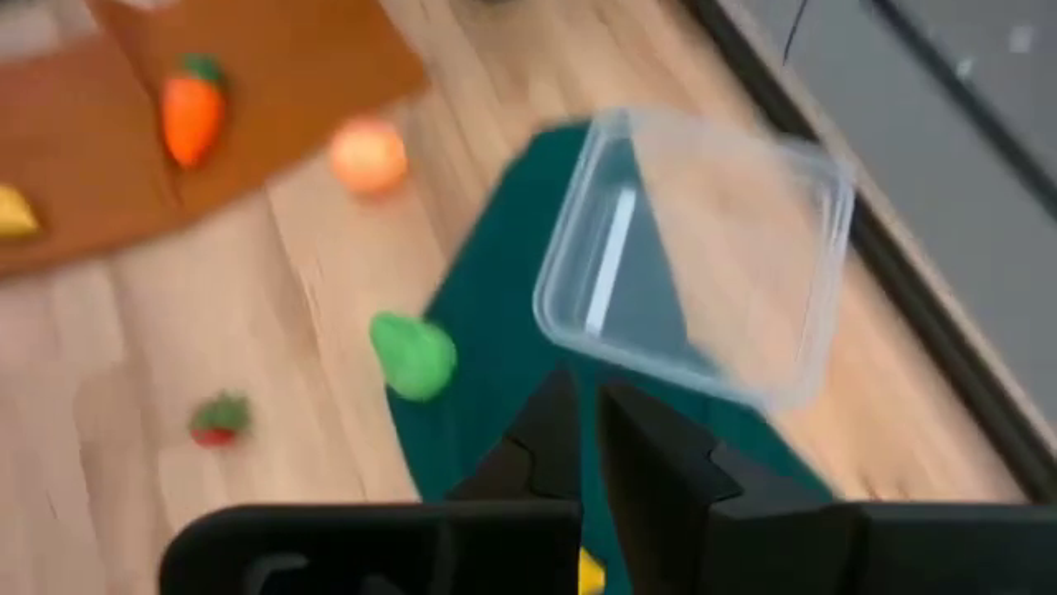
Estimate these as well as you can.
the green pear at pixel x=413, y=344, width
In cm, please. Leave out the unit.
5.4
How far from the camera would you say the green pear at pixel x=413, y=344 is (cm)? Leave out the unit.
34.2
